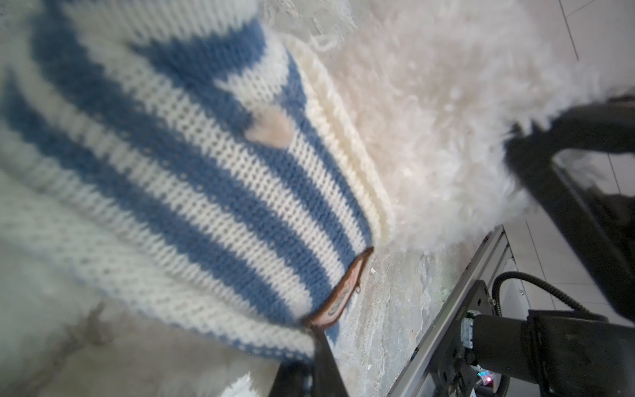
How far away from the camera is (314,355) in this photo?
73 mm

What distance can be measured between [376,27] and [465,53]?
0.030 metres

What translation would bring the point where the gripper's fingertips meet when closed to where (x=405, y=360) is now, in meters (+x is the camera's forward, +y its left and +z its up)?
(0.146, -0.109, -0.101)

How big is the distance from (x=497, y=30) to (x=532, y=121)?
29mm

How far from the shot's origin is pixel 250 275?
0.205 ft

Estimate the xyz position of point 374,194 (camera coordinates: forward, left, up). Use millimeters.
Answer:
(77, -24, 5)

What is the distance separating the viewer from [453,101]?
2.82 inches

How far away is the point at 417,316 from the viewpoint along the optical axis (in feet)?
0.870

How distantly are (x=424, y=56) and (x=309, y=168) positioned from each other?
0.172ft

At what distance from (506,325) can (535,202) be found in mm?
286

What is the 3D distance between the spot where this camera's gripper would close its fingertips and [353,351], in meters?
0.133

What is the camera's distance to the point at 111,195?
0.159 ft

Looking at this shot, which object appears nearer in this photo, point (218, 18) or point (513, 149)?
point (218, 18)

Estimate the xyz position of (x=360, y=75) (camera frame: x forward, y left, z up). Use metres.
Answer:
(0.075, -0.018, 0.043)

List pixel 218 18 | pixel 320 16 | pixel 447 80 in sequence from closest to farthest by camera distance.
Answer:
pixel 218 18 < pixel 447 80 < pixel 320 16

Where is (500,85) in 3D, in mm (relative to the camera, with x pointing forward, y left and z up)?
(68, -60, 36)

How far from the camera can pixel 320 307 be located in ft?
0.259

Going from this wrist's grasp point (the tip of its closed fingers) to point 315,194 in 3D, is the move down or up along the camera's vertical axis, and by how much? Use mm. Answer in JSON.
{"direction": "up", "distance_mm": 55}

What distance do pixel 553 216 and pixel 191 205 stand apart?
120 mm

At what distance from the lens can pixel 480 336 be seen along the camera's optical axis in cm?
28.4

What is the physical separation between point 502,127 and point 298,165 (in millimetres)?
67

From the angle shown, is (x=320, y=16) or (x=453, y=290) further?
(x=453, y=290)

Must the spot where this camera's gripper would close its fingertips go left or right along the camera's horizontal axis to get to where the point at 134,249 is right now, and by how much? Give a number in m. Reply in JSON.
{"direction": "left", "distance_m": 0.040}

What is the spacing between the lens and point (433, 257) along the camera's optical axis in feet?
1.019

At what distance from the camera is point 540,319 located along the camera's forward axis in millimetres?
251

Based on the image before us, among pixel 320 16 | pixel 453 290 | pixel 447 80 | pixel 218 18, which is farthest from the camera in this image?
pixel 453 290

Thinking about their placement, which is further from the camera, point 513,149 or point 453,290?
point 453,290
